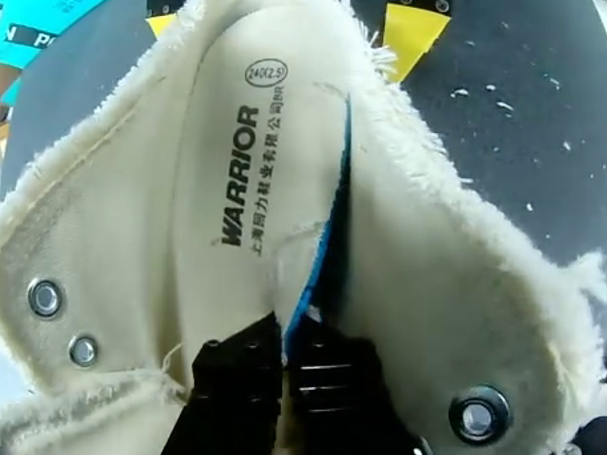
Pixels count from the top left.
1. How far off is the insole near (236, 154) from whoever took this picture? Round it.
4 in
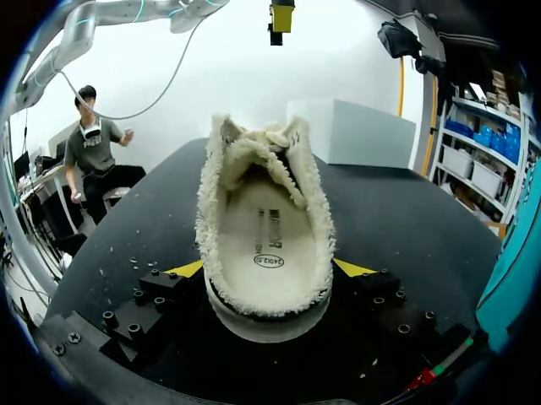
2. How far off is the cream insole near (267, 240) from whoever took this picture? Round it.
5 in
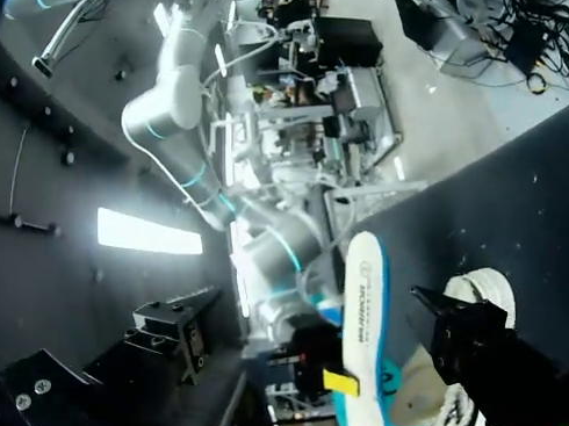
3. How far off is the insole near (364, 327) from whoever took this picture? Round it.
7 in
